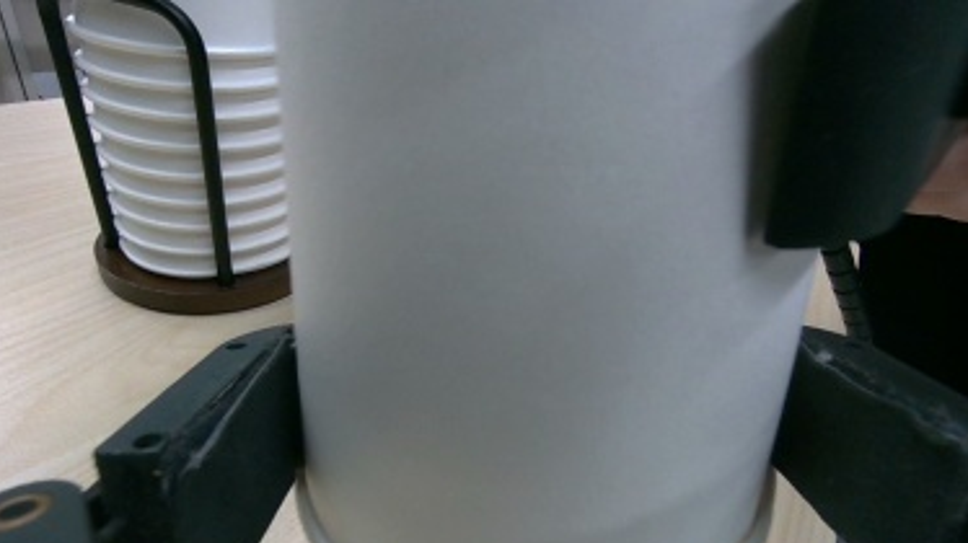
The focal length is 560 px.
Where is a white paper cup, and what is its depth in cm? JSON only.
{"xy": [550, 303], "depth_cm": 5.5}
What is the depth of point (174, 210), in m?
0.235
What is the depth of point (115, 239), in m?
0.261
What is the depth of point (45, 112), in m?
0.421
